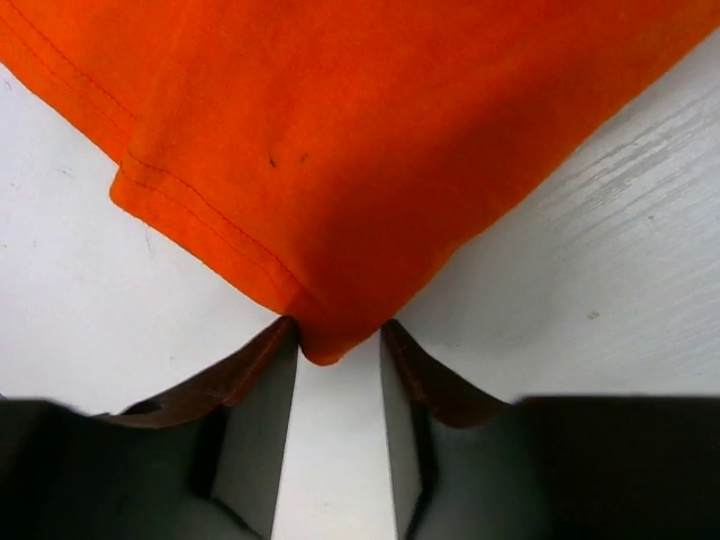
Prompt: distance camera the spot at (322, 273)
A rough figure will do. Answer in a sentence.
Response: The camera is separated from the spot at (322, 273) by 13 centimeters.

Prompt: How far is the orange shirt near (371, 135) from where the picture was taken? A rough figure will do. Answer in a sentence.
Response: Seen from the camera, the orange shirt near (371, 135) lies at a depth of 11 centimeters.

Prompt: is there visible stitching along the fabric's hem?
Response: Yes, along the hem.

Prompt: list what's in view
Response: Orange fabric, two dark gripper fingers, scuffed white surface.

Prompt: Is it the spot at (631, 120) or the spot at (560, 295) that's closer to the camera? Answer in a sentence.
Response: Between the spot at (631, 120) and the spot at (560, 295), the one more in the foreground is the spot at (631, 120).

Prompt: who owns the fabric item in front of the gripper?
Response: Can't tell who owns it from a photo.

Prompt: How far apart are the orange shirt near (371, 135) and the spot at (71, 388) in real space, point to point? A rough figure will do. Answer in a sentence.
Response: The orange shirt near (371, 135) and the spot at (71, 388) are 22 centimeters apart.

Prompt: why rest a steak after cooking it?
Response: Resting lets the juices settle so less runs out when you cut it.

